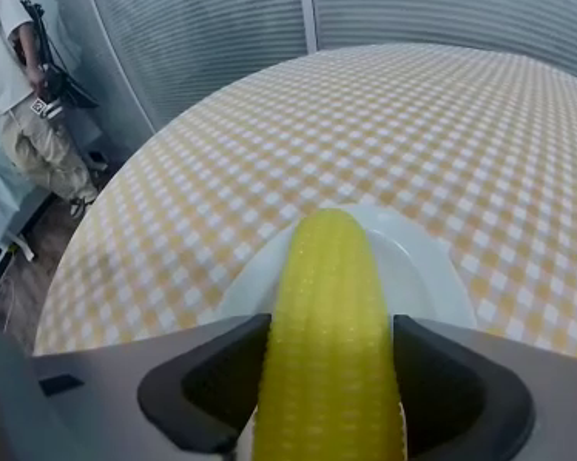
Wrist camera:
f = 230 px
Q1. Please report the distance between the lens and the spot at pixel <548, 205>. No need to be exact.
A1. 113 millimetres

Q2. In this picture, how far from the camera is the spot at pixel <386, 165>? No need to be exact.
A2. 173 millimetres

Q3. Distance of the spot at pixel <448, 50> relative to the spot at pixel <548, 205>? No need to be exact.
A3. 473 millimetres

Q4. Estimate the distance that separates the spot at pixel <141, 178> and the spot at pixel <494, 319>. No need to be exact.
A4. 326 millimetres

